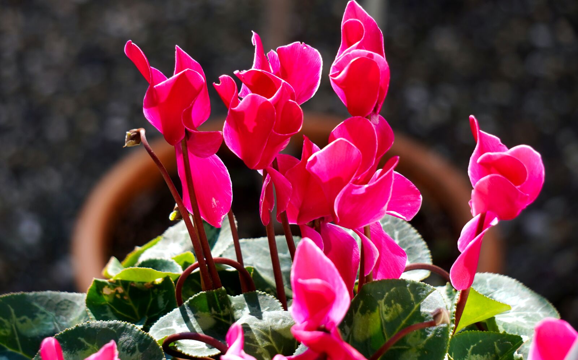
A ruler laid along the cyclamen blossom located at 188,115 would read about 7.2 cm.
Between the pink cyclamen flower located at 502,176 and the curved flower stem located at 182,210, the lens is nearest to the pink cyclamen flower.
